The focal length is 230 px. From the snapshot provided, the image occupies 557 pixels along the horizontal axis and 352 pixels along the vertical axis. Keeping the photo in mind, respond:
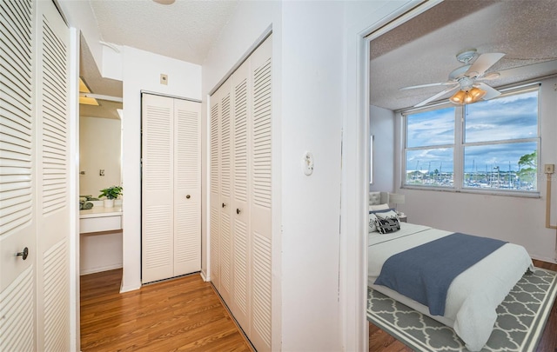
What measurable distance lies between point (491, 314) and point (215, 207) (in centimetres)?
242

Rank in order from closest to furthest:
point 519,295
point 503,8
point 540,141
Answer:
point 503,8 → point 519,295 → point 540,141

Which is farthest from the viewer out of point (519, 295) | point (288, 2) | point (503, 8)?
point (519, 295)

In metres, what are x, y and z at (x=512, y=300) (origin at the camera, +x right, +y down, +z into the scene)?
(2.35, 1.25, 2.27)

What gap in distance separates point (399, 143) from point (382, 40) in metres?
3.17

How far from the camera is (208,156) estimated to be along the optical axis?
8.23ft

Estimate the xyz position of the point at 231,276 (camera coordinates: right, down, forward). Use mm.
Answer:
(-395, 857, 1924)

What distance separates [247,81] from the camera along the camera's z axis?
5.30 ft

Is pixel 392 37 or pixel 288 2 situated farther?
pixel 392 37

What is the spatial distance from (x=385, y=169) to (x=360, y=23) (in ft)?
13.4

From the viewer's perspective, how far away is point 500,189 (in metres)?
3.66

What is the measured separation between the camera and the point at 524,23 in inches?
79.7

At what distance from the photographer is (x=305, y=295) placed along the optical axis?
1.25 meters

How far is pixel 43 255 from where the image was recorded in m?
1.07

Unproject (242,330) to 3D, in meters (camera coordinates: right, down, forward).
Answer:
(-0.28, 1.20, 1.75)

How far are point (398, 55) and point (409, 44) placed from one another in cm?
23

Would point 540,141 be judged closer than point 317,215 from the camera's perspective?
No

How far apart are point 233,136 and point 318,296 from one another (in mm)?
1312

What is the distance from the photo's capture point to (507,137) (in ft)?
11.9

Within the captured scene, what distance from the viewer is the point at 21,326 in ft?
2.81

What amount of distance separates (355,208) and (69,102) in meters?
1.84

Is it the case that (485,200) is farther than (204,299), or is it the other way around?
(485,200)

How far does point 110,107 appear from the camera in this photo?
275 centimetres
